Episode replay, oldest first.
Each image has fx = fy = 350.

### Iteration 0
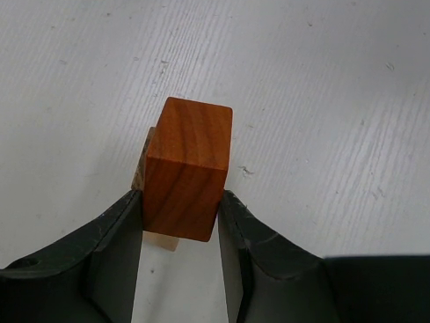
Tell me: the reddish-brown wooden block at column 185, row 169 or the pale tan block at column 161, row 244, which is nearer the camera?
reddish-brown wooden block

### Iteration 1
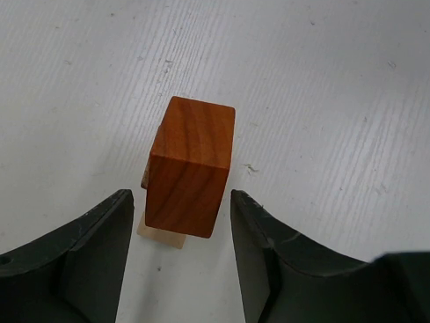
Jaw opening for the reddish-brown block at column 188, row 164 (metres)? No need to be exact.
0.03
